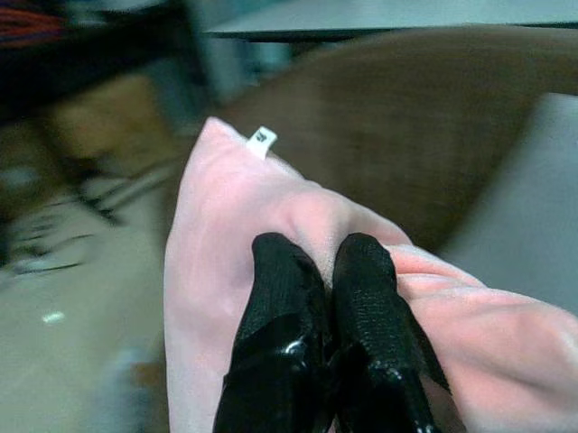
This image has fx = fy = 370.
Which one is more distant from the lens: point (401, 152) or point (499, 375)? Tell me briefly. Point (401, 152) is farther.
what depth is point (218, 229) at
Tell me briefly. Somewhere near 0.143 meters.
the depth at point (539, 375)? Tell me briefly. Its depth is about 0.062 meters.
